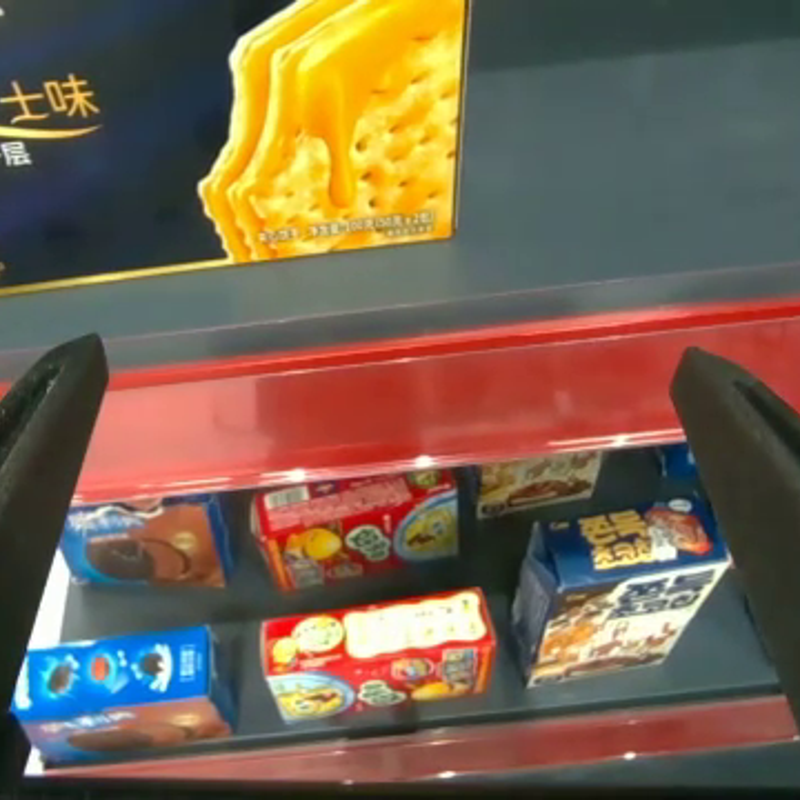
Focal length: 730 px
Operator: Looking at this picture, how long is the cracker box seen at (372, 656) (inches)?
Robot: Probably 5.8 in.
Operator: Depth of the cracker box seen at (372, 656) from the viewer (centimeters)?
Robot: I'd estimate 45.6 cm.
